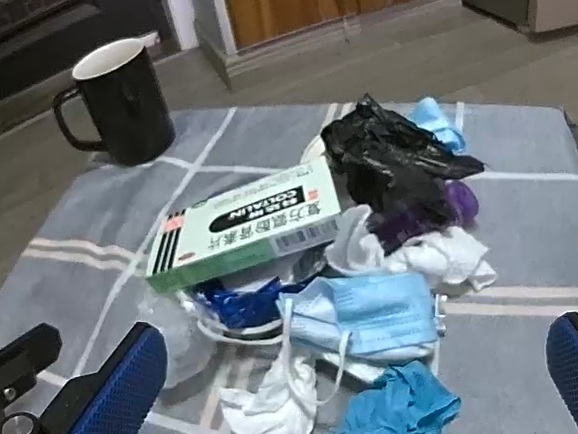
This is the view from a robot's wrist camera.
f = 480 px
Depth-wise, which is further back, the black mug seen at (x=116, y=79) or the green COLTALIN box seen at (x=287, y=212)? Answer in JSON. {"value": "black mug"}
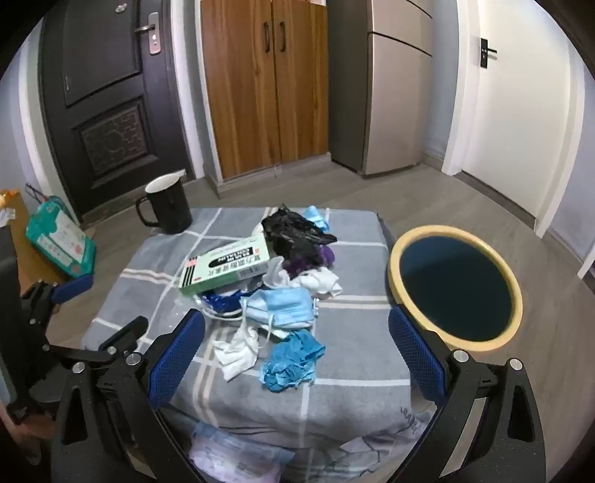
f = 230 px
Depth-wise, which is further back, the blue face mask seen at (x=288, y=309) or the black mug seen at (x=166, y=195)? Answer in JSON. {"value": "black mug"}
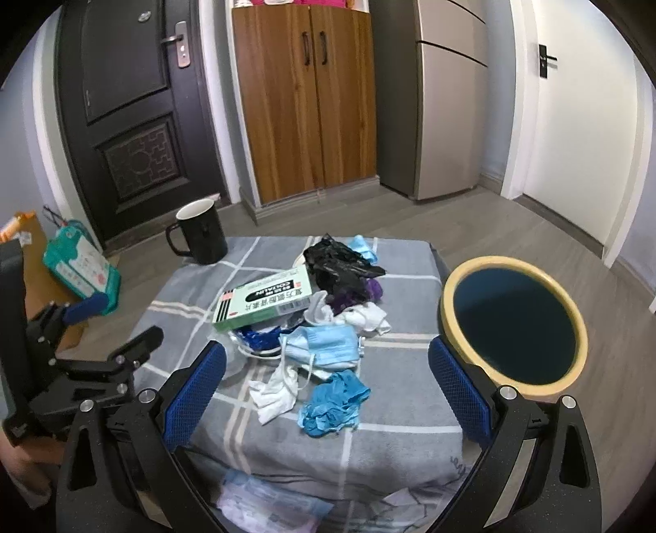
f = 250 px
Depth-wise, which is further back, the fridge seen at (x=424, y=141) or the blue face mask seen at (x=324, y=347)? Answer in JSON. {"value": "fridge"}
